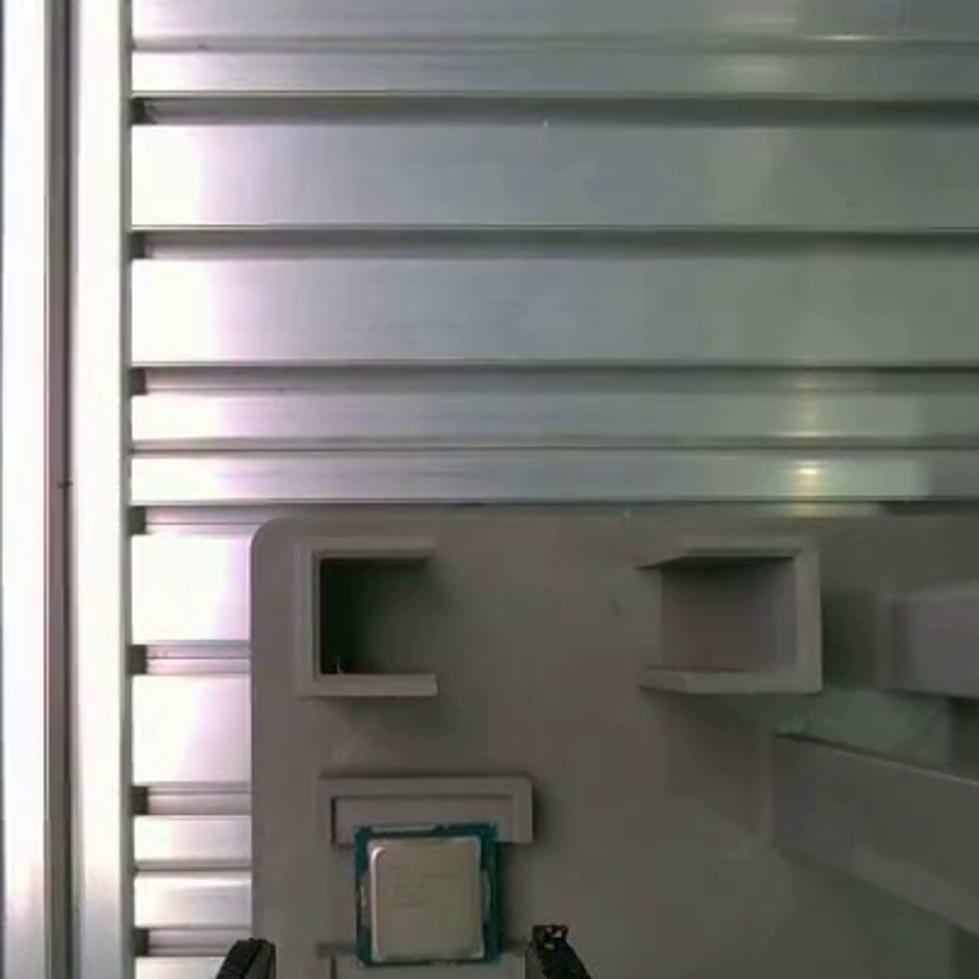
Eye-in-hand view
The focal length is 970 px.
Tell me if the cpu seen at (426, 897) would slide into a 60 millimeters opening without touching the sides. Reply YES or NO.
YES
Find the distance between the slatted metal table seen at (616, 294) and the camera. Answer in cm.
Its depth is about 28.0 centimeters.
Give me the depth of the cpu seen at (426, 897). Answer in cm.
Depth: 25.3 centimeters.
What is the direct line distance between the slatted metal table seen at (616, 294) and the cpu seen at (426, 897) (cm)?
17.9 centimeters or so.
